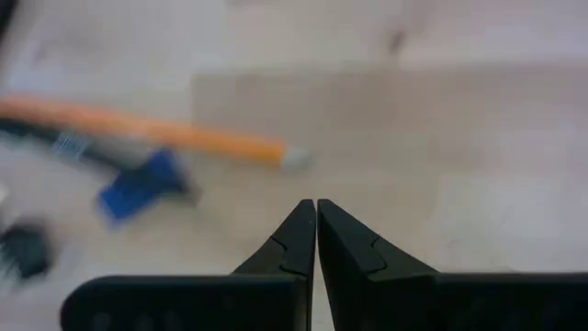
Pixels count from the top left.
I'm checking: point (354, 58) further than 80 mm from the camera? Yes
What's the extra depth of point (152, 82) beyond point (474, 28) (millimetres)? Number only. 27
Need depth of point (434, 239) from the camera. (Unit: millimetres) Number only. 139
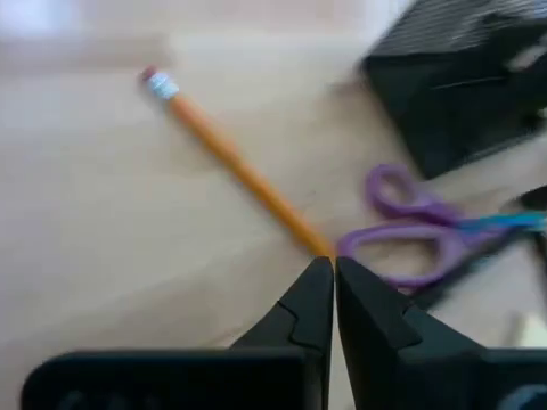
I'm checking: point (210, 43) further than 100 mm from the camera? Yes
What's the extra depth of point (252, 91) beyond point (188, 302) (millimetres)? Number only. 60
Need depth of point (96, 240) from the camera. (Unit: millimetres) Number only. 165
